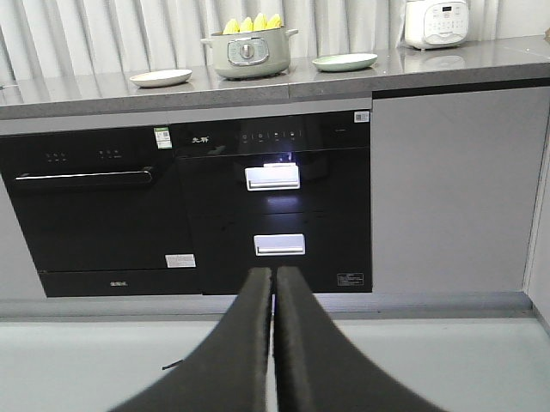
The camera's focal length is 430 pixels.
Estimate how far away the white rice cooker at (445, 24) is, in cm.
144.7
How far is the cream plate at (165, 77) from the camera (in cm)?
131.3
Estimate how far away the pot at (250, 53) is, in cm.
119.2
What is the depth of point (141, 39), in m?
1.780
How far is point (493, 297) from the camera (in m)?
1.388
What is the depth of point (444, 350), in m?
1.299
